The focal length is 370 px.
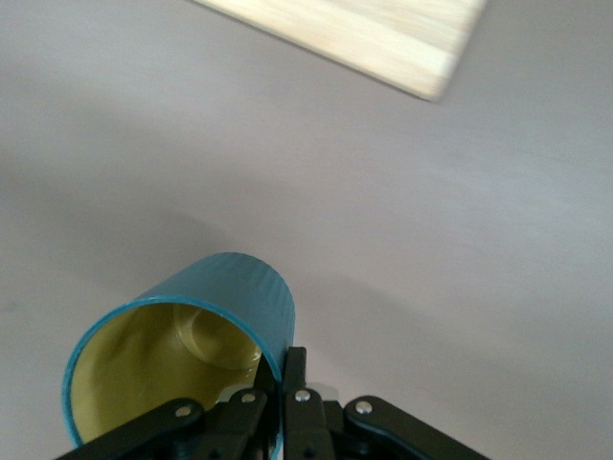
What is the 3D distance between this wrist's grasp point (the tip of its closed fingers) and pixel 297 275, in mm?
183

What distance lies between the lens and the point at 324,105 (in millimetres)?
324

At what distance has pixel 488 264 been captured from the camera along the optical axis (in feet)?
1.069

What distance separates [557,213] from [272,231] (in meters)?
0.249

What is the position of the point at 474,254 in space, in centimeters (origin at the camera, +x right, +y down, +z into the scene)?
(14.6, 2.0, 32.6)

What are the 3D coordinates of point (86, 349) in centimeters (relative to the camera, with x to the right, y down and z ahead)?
(-8.9, 4.7, 14.7)

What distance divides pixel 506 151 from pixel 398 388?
0.234 metres

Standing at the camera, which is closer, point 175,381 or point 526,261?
point 175,381

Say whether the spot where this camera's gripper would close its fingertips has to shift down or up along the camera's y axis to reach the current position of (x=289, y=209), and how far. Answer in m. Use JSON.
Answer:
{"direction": "up", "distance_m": 0.080}

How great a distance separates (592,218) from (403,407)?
0.236m

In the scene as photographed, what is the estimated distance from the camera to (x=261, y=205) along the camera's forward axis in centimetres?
34.1

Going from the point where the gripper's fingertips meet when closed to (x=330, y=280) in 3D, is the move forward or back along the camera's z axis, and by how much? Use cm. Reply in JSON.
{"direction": "forward", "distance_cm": 17.9}

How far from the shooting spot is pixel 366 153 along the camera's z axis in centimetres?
32.5

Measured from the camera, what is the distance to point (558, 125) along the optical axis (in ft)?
1.002

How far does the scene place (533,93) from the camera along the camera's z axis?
0.305 meters

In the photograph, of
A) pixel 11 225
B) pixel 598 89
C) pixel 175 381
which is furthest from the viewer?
pixel 11 225

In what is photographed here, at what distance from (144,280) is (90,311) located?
0.229ft

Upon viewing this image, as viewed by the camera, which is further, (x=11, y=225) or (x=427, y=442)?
(x=11, y=225)

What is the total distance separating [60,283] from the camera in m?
0.373

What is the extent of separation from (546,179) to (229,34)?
0.301m

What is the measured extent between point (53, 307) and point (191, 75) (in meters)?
0.273

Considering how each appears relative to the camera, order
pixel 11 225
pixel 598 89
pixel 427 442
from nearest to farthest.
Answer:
1. pixel 427 442
2. pixel 598 89
3. pixel 11 225

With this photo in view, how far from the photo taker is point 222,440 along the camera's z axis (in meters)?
0.090

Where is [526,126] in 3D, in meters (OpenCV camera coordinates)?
(0.182, -0.088, 0.308)

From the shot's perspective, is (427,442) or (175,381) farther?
(175,381)

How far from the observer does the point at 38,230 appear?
368 millimetres

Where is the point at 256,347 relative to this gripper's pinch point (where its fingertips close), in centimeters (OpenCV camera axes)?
(-2.0, 0.8, 5.3)
